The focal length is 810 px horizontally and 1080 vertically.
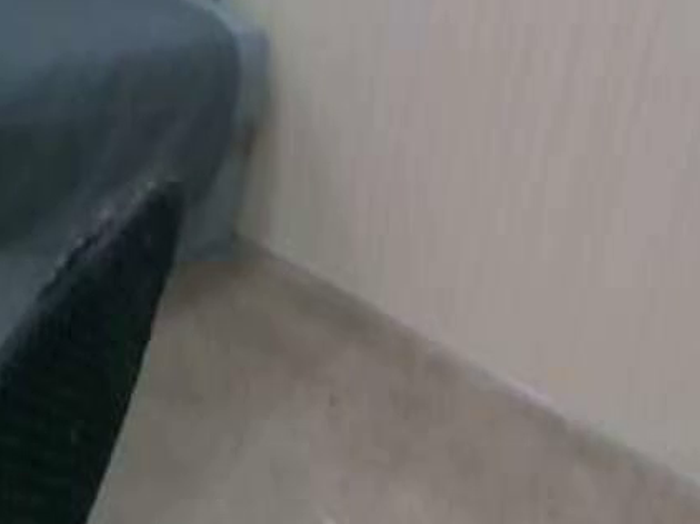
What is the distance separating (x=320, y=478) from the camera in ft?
3.07

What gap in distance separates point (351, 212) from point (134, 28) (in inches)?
15.78

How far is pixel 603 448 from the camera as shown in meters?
1.14

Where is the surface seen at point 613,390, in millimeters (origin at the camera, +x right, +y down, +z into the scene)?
(380, 140, 1134)

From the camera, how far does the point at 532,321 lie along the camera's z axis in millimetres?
1170

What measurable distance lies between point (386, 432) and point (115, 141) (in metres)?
0.41

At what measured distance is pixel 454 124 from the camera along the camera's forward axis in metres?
1.16

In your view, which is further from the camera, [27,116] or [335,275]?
[335,275]

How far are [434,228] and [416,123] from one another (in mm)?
123

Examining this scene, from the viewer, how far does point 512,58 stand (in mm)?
1101

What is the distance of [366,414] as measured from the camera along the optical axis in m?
1.06

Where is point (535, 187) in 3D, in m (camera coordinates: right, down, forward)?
(0.266, -0.079, 1.125)

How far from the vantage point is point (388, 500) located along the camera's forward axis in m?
0.93

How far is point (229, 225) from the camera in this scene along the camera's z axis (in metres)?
1.35

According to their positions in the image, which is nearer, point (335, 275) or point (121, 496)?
point (121, 496)

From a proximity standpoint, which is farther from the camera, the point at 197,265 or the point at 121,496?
the point at 197,265

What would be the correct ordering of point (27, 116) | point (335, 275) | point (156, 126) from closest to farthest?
1. point (27, 116)
2. point (156, 126)
3. point (335, 275)

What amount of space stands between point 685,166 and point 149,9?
2.406 ft

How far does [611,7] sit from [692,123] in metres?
0.16

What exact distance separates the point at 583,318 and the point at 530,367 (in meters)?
0.10

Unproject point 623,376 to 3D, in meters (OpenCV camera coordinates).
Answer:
(0.391, 0.124, 1.123)

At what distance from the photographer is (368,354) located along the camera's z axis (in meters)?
1.17

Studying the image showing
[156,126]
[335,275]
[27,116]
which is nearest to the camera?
[27,116]
